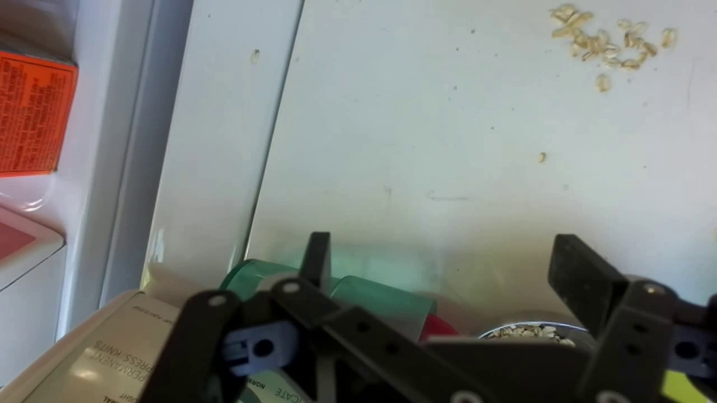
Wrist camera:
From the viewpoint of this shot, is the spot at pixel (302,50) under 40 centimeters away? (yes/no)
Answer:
yes
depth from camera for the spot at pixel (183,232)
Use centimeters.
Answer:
34.7 centimeters.
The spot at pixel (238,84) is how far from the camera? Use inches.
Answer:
Approximately 12.6 inches.
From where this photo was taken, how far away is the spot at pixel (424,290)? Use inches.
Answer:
12.0 inches, roughly.
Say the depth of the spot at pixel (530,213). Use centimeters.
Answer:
Roughly 27.9 centimeters.
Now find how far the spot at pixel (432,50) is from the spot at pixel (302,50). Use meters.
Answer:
Estimated: 0.096 meters.
